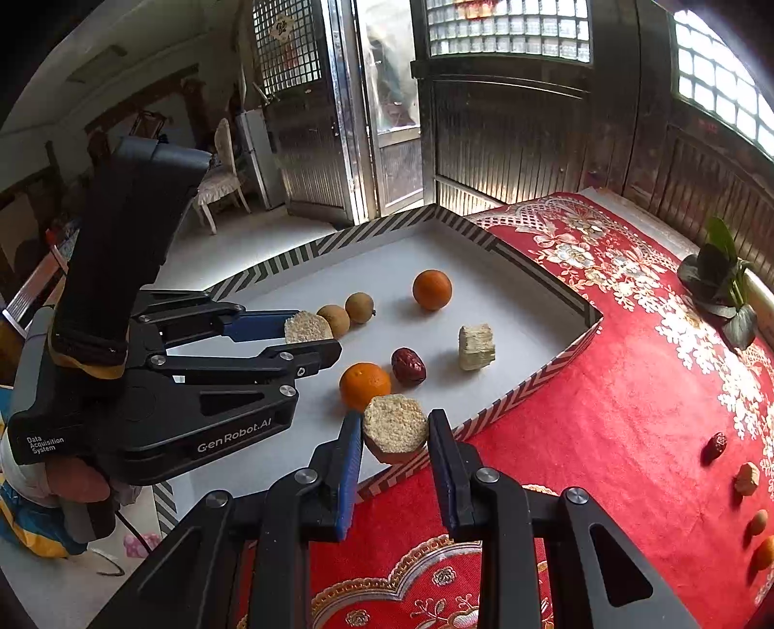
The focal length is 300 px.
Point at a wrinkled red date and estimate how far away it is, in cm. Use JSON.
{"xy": [409, 370], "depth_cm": 19.4}
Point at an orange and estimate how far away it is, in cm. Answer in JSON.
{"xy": [364, 381], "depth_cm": 17.9}
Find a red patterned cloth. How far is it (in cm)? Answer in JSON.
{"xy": [622, 424], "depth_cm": 16.4}
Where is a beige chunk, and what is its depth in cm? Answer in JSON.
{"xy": [393, 420], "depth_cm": 11.5}
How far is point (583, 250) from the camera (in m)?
0.300
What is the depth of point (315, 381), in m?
0.212
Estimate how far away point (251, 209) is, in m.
2.492
